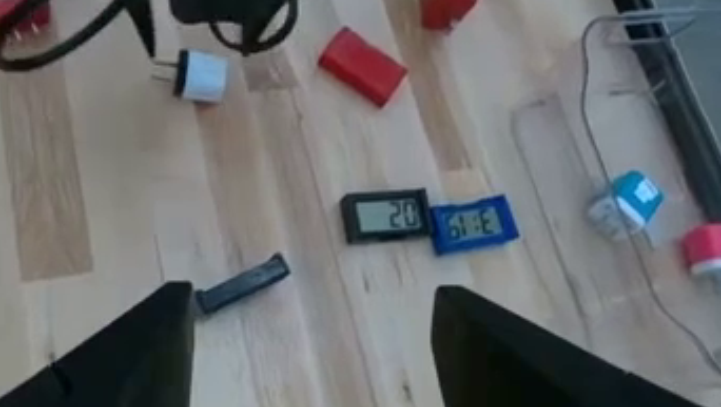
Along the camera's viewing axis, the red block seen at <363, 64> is 531 mm out.
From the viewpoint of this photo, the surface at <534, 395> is 79 mm away.
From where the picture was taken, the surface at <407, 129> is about 544 mm away.
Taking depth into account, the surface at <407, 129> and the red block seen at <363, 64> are 61 mm apart.
